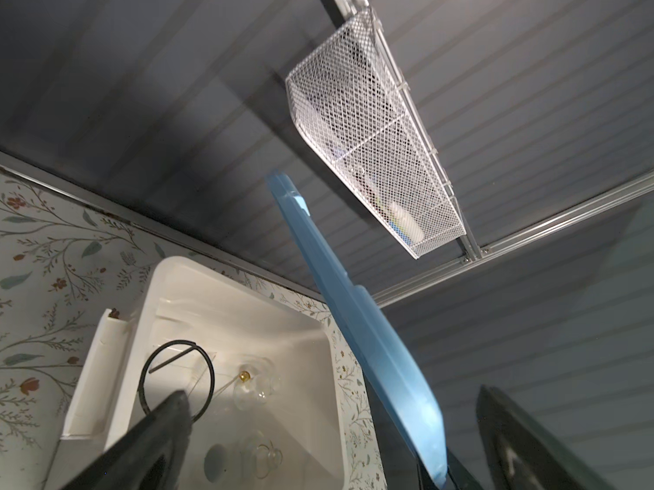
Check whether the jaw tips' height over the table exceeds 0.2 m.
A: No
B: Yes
B
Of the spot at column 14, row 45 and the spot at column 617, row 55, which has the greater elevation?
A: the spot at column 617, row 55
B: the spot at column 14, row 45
A
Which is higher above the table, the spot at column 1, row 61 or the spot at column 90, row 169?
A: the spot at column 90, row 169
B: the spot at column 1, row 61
B
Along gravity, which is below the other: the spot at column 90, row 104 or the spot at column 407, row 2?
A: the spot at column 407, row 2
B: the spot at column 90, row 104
B
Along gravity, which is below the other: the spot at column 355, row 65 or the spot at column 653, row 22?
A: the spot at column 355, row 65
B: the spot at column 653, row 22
A
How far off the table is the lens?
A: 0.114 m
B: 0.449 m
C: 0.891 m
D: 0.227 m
B
